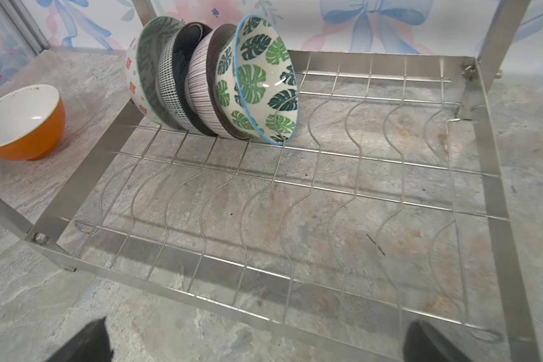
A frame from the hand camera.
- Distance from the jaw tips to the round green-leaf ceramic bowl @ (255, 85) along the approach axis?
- 30.4 cm
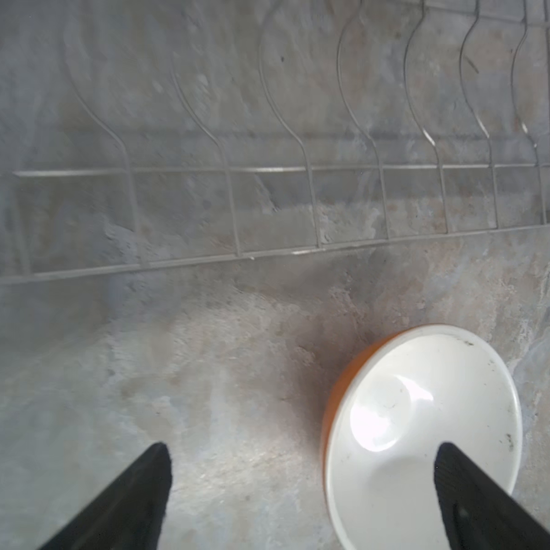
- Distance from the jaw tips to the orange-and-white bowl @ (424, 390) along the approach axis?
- 9.0 cm
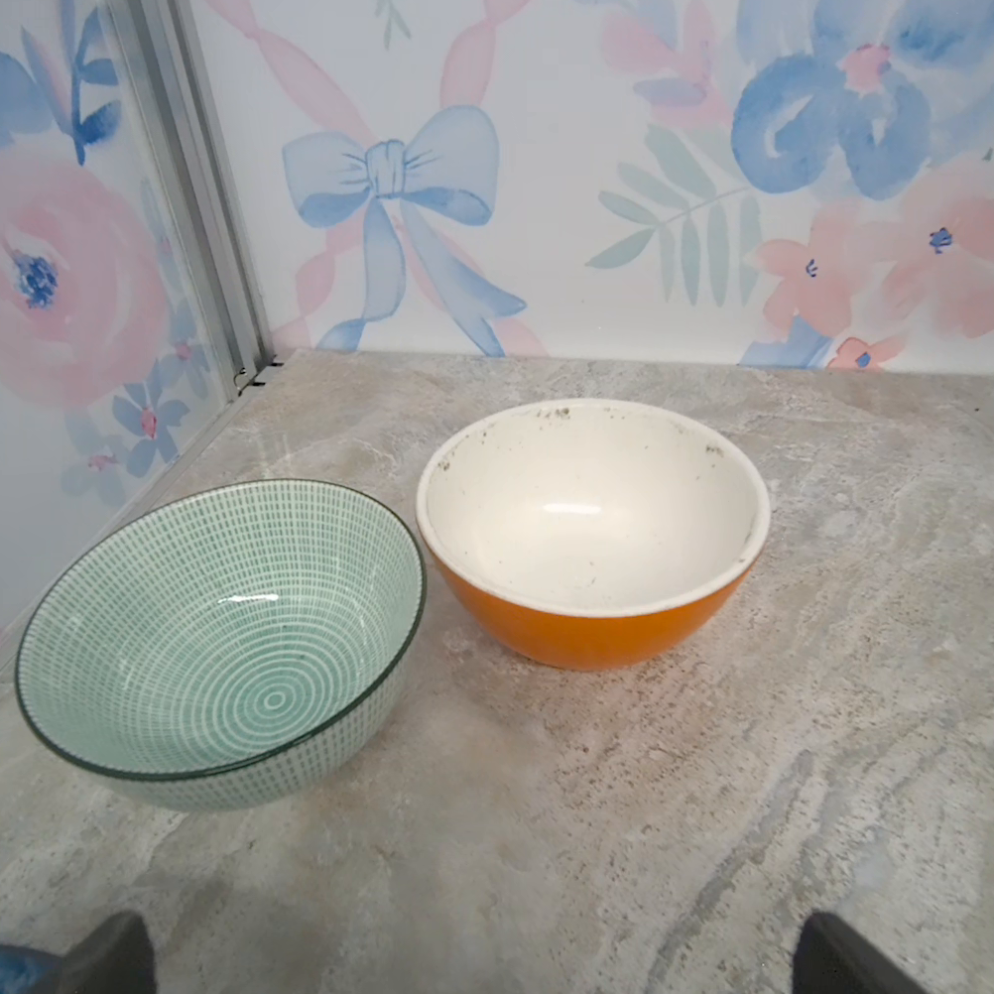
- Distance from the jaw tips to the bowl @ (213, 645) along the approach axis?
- 13.2 cm
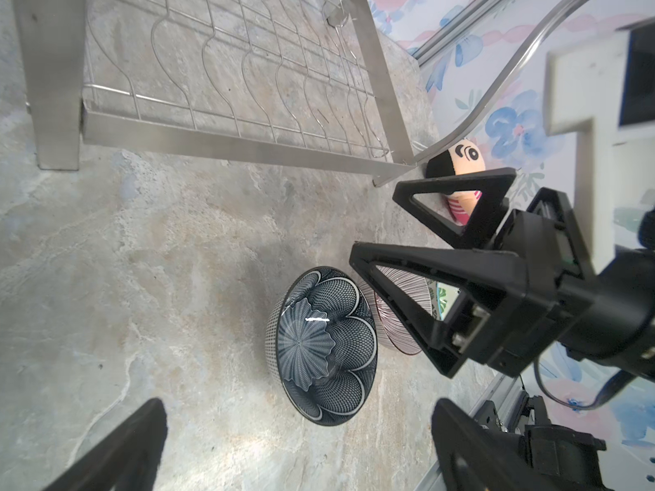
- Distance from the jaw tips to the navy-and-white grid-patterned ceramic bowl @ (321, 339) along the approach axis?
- 14.7 cm
